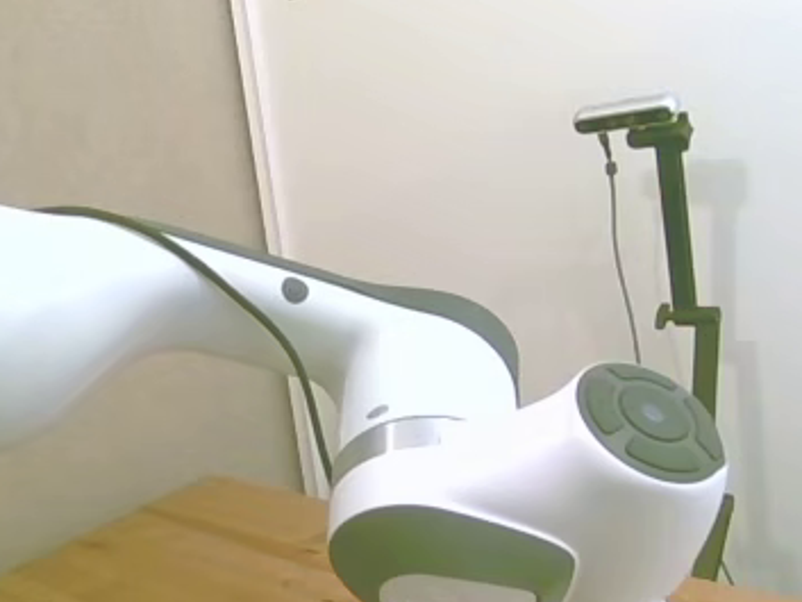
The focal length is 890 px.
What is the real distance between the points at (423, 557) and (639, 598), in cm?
10.9
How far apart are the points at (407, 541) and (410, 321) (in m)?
0.126
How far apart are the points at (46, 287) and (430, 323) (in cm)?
19.6
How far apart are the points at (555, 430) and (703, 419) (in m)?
0.065
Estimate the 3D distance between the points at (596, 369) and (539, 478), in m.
0.057
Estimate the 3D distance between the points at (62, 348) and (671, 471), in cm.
24.7
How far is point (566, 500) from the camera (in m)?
0.377
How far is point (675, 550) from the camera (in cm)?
38.9
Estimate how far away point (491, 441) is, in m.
0.389
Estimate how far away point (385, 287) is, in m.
0.476
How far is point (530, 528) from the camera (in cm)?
38.3
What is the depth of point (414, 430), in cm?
40.6
